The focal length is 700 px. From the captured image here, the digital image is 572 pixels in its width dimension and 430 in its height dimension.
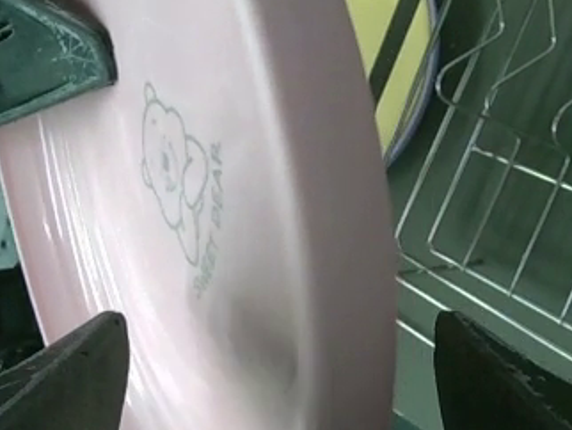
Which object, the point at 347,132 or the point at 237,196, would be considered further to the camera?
the point at 237,196

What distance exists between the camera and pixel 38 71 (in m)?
0.19

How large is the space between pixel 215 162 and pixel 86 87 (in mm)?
60

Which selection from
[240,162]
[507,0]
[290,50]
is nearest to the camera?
[290,50]

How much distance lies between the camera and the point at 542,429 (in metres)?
0.09

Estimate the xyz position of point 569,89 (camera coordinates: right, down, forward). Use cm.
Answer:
(15.5, -6.8, 37.8)

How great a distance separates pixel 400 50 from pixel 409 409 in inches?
8.86

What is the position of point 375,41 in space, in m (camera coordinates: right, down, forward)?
(0.060, -0.115, 0.463)

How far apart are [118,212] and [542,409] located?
0.483 feet

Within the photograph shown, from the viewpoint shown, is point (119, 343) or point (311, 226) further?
point (119, 343)

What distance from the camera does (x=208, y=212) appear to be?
156mm

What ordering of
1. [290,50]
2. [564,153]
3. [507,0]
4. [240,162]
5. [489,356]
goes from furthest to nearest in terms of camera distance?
[507,0], [564,153], [240,162], [489,356], [290,50]

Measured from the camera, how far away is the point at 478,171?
411 mm

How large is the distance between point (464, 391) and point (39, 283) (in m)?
0.18

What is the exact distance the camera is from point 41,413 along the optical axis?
0.10 meters

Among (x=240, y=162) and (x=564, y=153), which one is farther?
(x=564, y=153)

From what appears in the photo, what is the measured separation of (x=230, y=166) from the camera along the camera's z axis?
0.462 ft

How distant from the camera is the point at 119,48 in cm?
17.9

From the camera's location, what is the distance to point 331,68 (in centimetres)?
8.1

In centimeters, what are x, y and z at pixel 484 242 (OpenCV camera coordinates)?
(11.5, 1.6, 40.3)

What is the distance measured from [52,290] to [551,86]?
286mm

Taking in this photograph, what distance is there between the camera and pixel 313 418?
0.08 meters

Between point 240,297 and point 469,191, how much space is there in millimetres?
294
